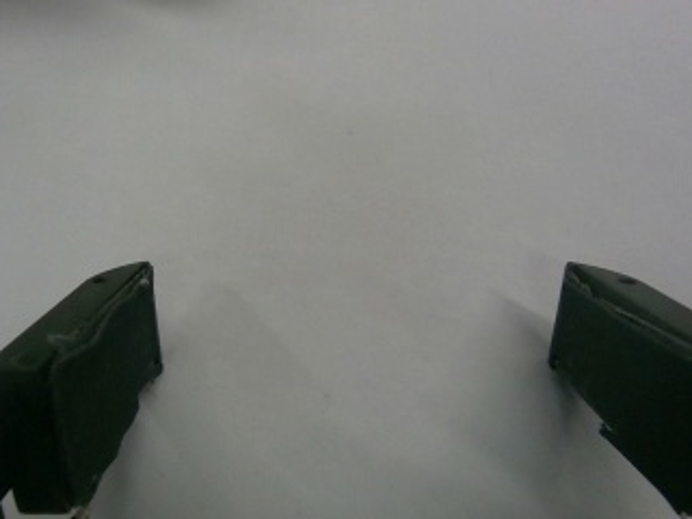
Give me the range from the camera to the bare white mat at (344,163). (Unit: cm) Number only. -> 12.5
How far does the point at (254,442) lie from the point of view of this shot in cm? Number only. -> 9.2
Depth of the point at (288,122) from the viewer in cm? Number only. -> 13.1
What distance separates the point at (476,267) from the camera in cm? Number only. -> 11.3
Would you say the point at (228,342) sits under 5cm away from the camera? Answer yes or no. -> no
